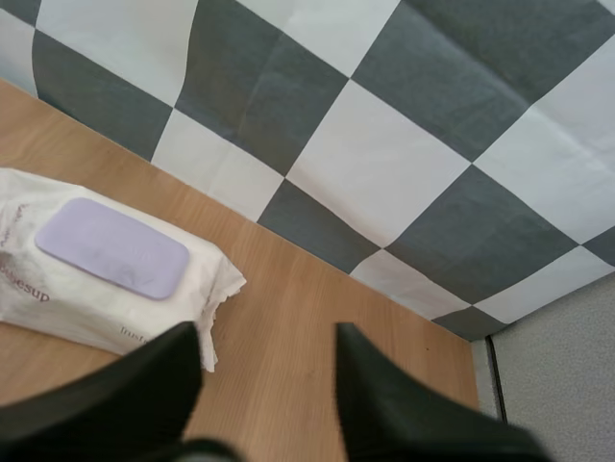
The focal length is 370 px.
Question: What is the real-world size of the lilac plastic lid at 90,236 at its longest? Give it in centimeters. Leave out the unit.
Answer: 11.0

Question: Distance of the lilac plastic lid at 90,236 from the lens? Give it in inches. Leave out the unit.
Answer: 11.8

